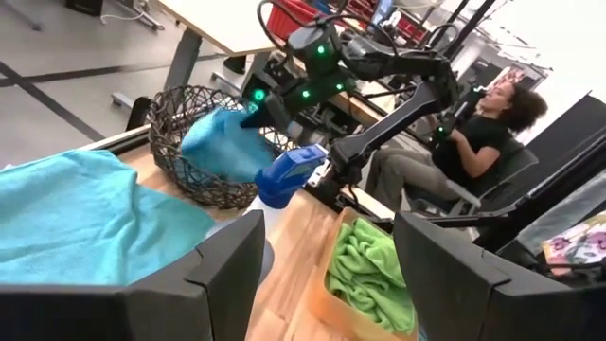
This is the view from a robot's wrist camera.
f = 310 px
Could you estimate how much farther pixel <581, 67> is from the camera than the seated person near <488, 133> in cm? 188 cm.
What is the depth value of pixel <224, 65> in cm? 362 cm.
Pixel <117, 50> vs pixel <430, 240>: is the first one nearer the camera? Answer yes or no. No.
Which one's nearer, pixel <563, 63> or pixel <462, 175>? Pixel <462, 175>.
